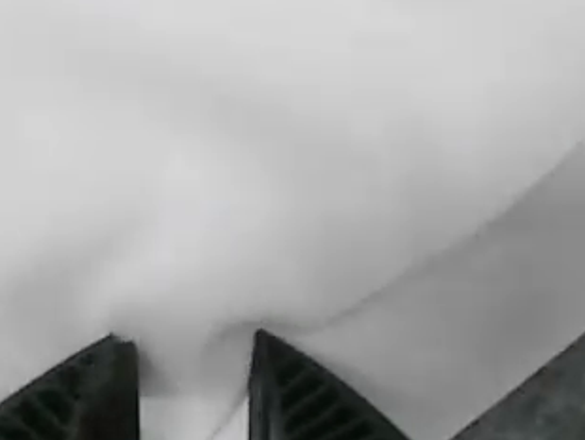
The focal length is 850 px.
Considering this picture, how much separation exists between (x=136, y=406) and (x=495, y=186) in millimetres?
56

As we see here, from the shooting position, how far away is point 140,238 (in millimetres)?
111

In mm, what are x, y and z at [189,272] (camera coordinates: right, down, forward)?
(-14, 7, 113)

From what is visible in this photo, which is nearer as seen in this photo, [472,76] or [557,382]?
[472,76]

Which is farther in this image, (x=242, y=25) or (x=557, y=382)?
(x=557, y=382)

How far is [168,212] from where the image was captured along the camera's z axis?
11.0 centimetres

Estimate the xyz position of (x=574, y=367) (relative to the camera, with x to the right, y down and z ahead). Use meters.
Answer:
(0.039, 0.021, 0.125)

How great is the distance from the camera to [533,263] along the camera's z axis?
0.383ft

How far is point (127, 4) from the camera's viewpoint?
9.9 cm

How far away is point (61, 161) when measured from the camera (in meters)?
0.106

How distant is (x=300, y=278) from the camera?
4.53 inches

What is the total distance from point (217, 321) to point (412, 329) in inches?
1.05

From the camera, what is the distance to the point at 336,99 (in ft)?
0.343

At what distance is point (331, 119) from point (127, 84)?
2.5 cm

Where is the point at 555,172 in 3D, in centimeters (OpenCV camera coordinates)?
(3.2, -0.6, 11.1)

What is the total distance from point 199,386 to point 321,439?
2.6 centimetres

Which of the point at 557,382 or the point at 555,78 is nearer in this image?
the point at 555,78

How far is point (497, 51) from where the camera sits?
10.4cm

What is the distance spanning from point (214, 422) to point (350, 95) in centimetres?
5.2

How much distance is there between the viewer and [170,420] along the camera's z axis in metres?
0.124

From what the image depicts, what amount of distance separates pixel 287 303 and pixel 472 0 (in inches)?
1.74
